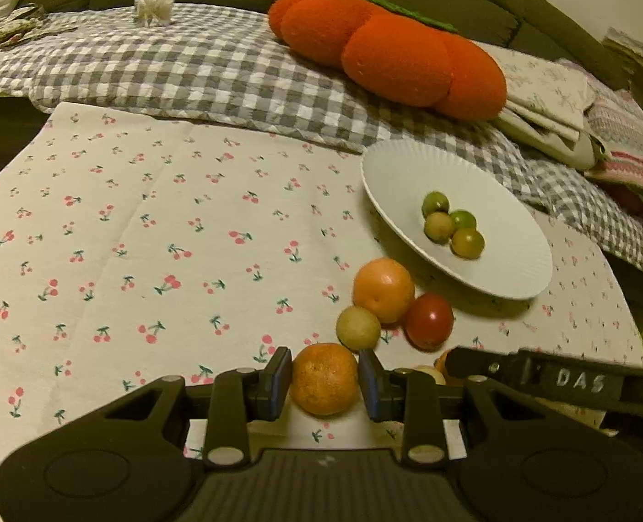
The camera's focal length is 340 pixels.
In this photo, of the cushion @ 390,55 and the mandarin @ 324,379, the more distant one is the cushion.
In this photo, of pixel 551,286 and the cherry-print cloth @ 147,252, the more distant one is pixel 551,286.
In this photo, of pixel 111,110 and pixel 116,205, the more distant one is pixel 111,110.
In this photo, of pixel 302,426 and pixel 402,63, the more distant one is pixel 402,63.
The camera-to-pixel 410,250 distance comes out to 288 mm.
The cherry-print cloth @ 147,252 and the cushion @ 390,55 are 305 mm apart.
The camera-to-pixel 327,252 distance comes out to 259 mm.
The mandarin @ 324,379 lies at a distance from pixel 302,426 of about 39 mm.
